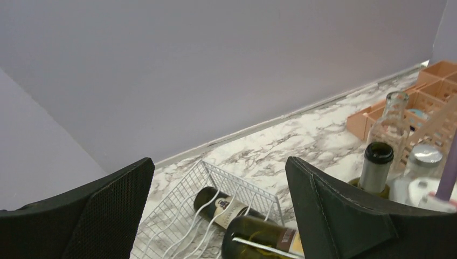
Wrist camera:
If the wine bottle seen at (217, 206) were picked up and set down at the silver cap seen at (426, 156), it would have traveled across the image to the right.
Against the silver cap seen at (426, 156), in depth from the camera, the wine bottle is farther.
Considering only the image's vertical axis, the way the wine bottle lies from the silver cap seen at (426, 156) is down.
